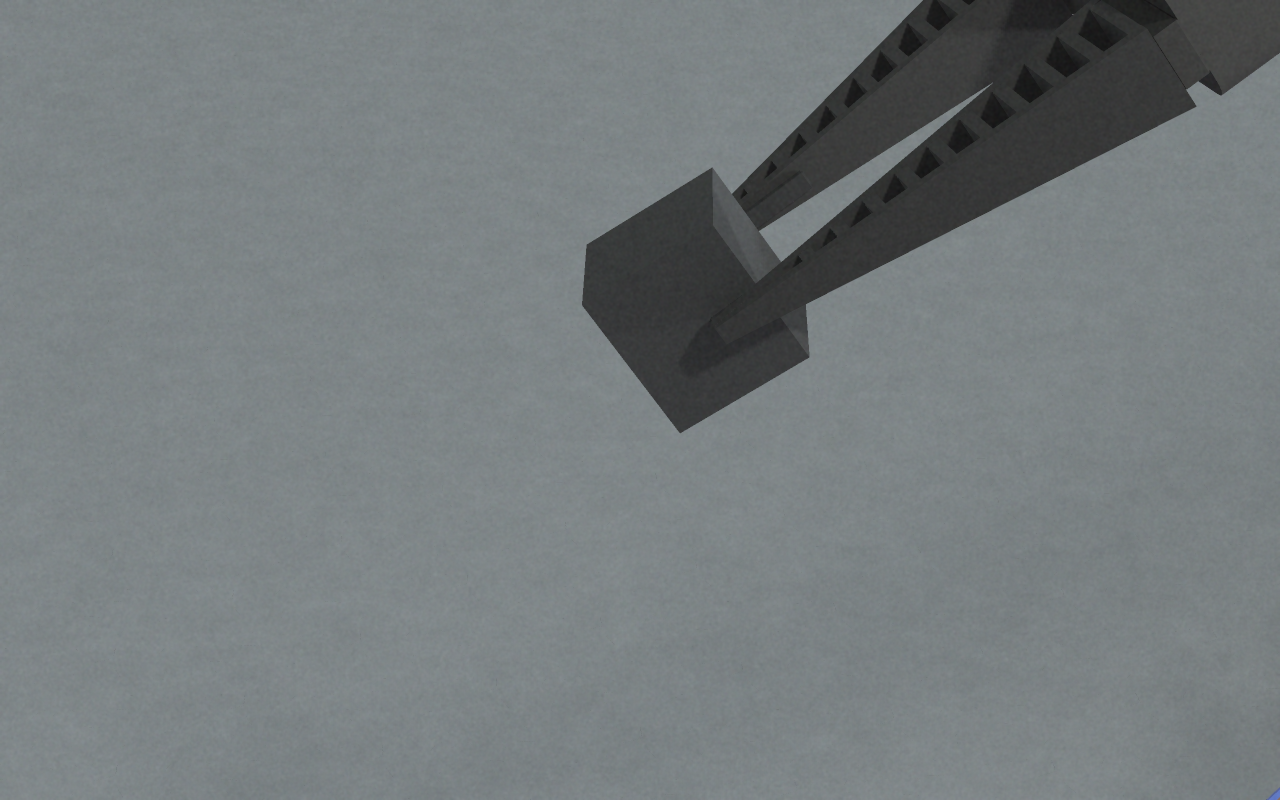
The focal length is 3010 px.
Relative to the camera, is the spot at (675, 341) nearer than the spot at (644, 400)? yes
What's the depth to the spot at (322, 642)? 2986 mm
The block at (678, 294) — depth? 571 mm
